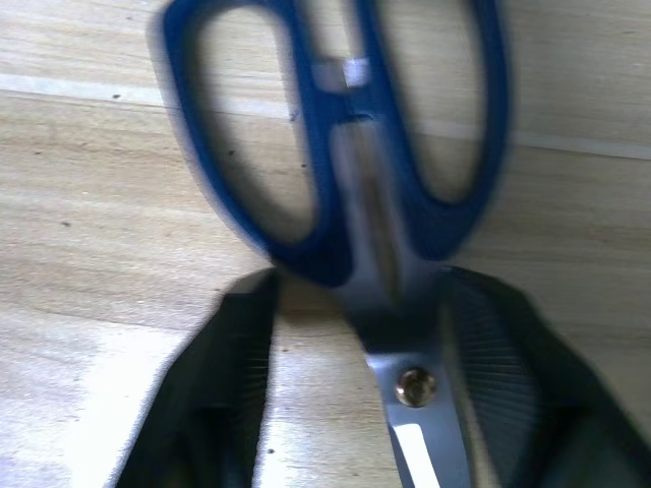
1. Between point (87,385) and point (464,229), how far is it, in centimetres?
11.0cm
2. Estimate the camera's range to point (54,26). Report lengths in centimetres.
10.8cm
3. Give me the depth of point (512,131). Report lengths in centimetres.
11.1cm
